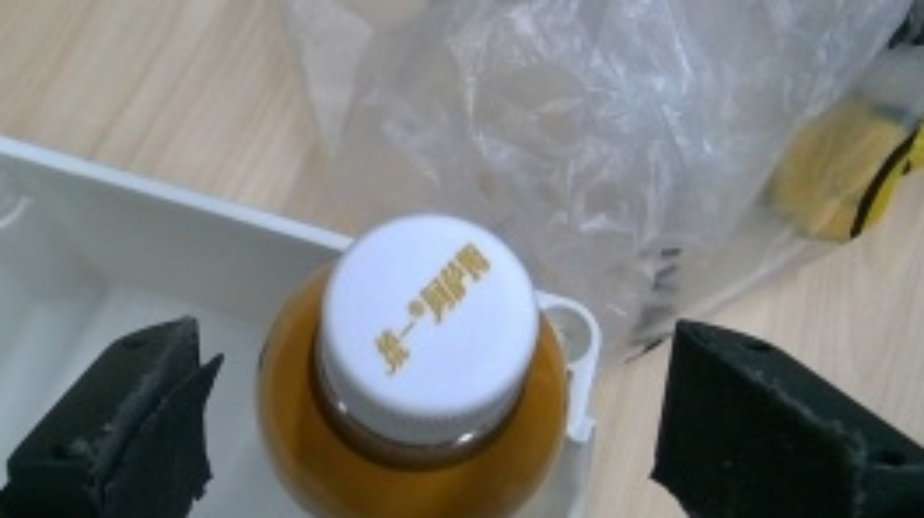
Splitting the image down the middle and listing items per half, on which half's list, right or left, does the plastic bag at <642, 85> not appear?
left

Compared with the right side of the image, does the left side show more or less of the plastic bag at <642, 85>?
less

